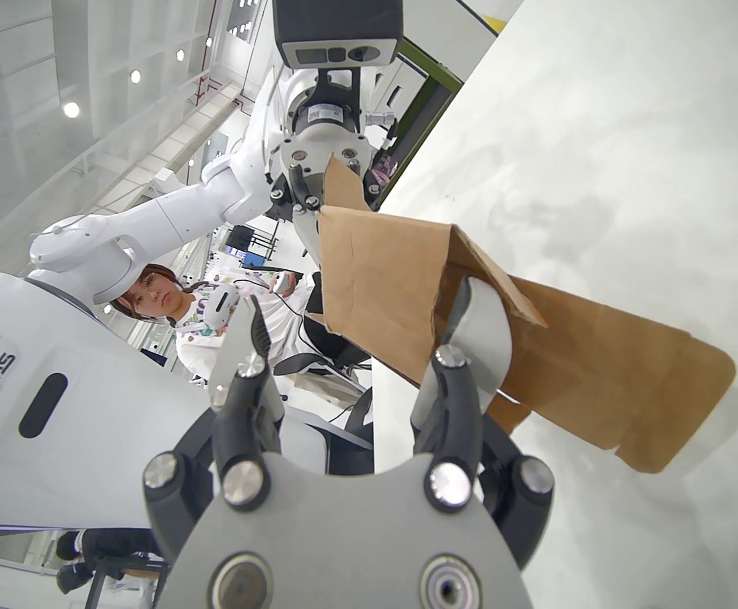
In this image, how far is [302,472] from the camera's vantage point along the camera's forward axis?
60 mm

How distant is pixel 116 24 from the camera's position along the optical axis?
10.694ft

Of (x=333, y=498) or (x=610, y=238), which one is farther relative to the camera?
(x=610, y=238)

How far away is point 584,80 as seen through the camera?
0.819 ft

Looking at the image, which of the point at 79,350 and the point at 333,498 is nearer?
the point at 333,498

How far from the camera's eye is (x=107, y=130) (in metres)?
3.995

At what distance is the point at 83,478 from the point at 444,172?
62.8 centimetres

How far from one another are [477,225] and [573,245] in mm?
127

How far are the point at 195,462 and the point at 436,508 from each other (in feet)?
0.202

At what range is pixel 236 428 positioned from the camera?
6.6 centimetres

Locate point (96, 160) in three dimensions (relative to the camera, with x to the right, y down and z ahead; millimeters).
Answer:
(-4197, -2009, 4004)

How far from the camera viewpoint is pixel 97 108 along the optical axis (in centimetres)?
365.0

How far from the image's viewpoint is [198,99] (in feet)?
18.027

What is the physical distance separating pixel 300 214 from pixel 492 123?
32.6cm

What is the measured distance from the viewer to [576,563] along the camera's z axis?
0.154 meters

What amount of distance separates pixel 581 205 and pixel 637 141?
0.199ft

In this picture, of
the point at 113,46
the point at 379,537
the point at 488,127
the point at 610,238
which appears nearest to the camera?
the point at 379,537

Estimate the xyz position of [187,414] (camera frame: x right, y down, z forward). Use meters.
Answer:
(-0.269, 0.194, 0.405)

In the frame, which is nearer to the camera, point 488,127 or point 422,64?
point 488,127

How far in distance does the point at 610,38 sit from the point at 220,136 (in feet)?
22.181

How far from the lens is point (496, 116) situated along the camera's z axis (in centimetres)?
35.9

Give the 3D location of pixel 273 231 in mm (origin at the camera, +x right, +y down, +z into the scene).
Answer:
(-1576, -1000, 4784)

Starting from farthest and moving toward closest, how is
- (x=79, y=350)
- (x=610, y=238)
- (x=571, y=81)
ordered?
(x=79, y=350) > (x=571, y=81) > (x=610, y=238)
